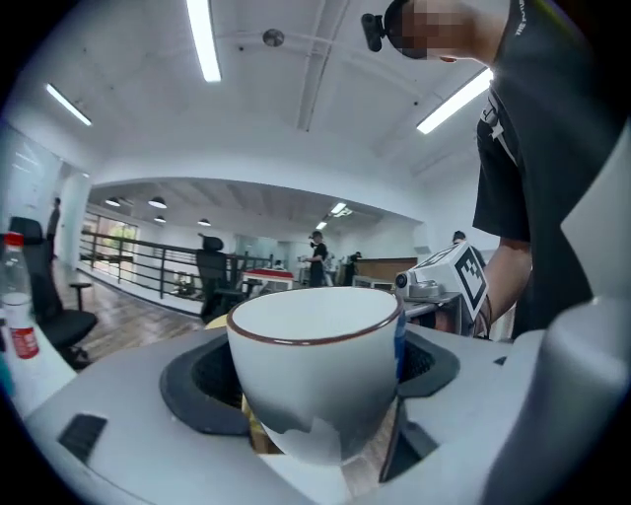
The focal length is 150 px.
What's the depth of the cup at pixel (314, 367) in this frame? roughly 6 cm
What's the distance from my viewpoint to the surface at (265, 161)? roughly 218 cm
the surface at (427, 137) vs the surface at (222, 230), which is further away the surface at (222, 230)
